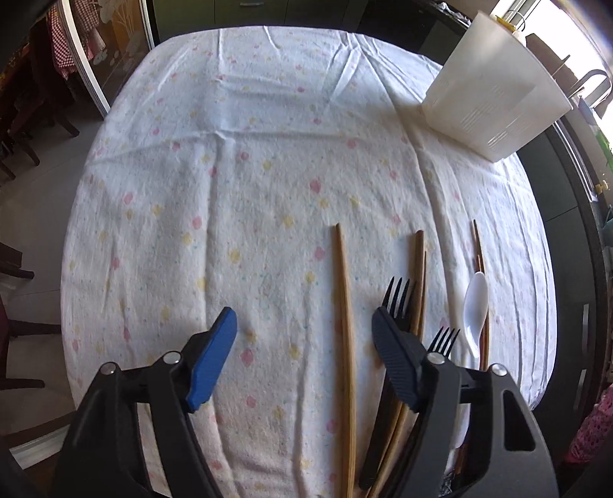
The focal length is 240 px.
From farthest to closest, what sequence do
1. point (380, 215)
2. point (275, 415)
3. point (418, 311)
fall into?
point (380, 215) > point (418, 311) > point (275, 415)

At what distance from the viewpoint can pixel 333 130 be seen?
18.8cm

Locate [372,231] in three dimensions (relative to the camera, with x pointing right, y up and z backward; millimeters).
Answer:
(48, 13, -168)

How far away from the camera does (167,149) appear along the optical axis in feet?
0.515

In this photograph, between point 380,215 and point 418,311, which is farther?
point 380,215

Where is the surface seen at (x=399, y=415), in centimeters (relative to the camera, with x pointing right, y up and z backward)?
(6.9, -12.1, -13.1)

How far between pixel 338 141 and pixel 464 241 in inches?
5.70

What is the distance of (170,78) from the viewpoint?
7.17 inches

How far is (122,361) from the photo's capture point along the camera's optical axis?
0.111 metres

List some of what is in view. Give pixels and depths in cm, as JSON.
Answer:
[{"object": "tabletop", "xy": [230, 173], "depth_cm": 16.0}, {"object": "slim wooden chopstick", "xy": [344, 329], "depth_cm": 14.4}]

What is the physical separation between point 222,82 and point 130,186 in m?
0.141

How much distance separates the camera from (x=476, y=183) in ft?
0.693

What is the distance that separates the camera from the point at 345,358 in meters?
0.140

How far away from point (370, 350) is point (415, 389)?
0.281ft

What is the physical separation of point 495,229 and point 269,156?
0.798 feet

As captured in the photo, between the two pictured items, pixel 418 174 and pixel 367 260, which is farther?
pixel 418 174

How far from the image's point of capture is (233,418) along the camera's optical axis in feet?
0.382

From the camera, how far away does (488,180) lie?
0.219 m
